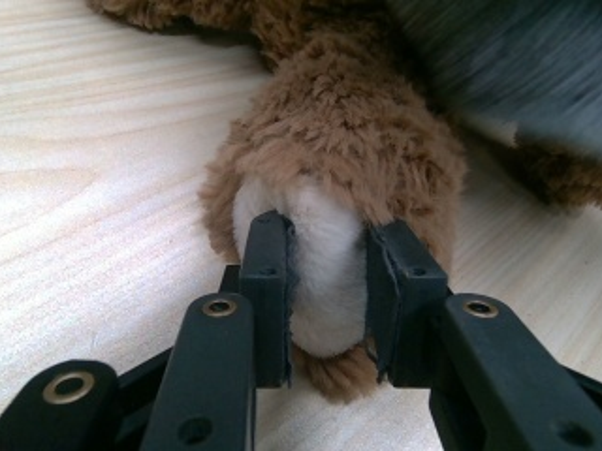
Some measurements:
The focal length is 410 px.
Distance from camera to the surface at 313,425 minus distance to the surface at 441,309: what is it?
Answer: roughly 3.1 cm
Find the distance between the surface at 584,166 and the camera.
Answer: roughly 16.6 cm
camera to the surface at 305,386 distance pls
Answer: roughly 10.5 cm
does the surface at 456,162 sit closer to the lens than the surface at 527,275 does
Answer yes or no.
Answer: yes
